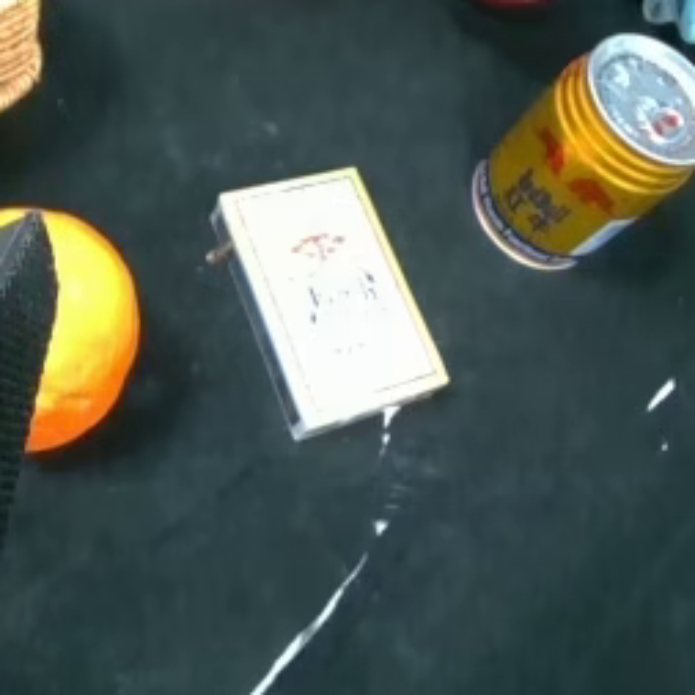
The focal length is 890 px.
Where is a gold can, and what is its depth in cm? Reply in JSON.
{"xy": [611, 141], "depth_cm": 33.4}
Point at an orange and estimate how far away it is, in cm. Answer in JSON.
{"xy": [92, 350], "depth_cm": 25.7}
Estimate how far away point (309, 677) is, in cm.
29.4
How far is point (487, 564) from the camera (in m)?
0.33
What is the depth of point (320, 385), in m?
0.32
